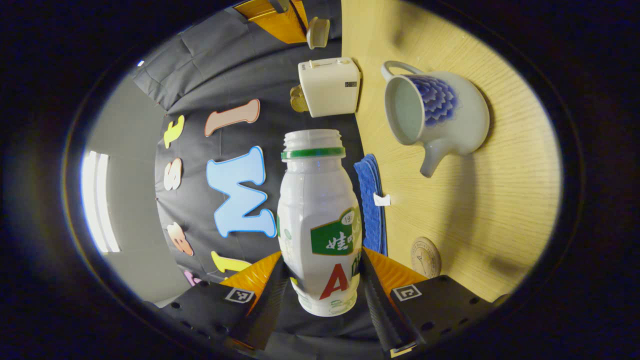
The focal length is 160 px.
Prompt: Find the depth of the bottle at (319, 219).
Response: It's about 84 millimetres away.

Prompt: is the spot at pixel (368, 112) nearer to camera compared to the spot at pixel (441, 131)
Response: No

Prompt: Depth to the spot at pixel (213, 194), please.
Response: Its depth is about 594 millimetres.

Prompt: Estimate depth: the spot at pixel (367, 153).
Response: 487 millimetres or so.

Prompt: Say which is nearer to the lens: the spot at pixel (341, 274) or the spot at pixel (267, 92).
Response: The spot at pixel (341, 274) is nearer the lens.

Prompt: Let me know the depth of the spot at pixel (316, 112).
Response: 462 millimetres.

